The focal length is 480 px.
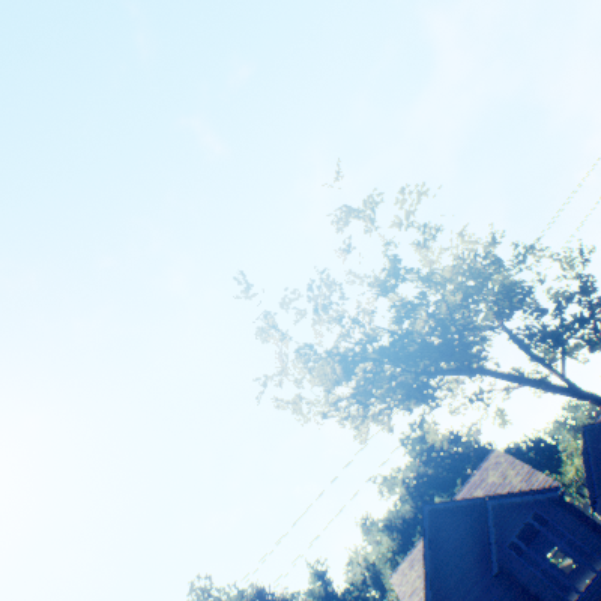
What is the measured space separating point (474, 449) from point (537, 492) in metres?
47.1

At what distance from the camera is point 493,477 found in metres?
31.3

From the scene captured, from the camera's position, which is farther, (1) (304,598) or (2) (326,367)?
(1) (304,598)

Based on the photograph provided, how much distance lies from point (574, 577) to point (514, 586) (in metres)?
10.3

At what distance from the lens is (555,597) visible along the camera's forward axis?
23906mm

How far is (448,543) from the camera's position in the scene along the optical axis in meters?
27.6

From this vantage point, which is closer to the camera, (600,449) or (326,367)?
(326,367)

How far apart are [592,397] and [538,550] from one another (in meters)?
19.5

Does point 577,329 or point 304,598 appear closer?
point 577,329

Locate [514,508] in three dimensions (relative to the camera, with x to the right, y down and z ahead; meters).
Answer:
(10.83, 10.91, 26.12)

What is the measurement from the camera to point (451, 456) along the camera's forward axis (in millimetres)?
70993

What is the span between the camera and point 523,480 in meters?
28.9

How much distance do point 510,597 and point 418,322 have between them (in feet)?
49.2

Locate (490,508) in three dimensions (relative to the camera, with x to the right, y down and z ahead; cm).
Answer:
(963, 1095, 2608)

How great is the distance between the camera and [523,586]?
1003 inches

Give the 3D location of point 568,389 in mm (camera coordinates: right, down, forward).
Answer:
(10670, 3748, 20889)

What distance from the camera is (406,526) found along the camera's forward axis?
2462 inches

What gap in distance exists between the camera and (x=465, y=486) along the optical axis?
33062 millimetres

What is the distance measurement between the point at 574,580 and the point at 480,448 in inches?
1527

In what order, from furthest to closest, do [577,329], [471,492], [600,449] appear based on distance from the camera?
[600,449] → [471,492] → [577,329]

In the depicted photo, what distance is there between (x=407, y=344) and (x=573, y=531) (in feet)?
46.2

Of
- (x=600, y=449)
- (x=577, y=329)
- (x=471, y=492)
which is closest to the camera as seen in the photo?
(x=577, y=329)

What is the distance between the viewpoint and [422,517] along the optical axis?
92.6 feet
